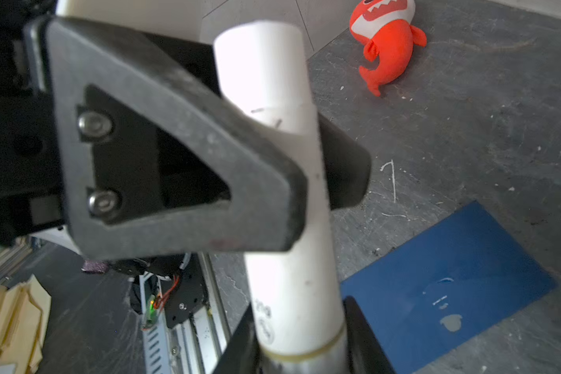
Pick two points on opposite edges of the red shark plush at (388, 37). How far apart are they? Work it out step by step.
Physical span ≈ 11.4 cm
Edge pixels: (362, 43), (421, 30)
Span in the image = sqrt((421 - 362)^2 + (43 - 30)^2) = 60 px
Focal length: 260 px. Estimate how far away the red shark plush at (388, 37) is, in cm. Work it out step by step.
Distance from the camera = focal length * physical span / span in the image = 260 * 11.4 / 60 = 49.4 cm
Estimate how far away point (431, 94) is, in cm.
46.2
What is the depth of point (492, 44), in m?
0.47
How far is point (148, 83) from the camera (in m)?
0.06
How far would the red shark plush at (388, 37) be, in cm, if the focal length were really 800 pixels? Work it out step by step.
Distance from the camera = focal length * physical span / span in the image = 800 * 11.4 / 60 = 152.0 cm
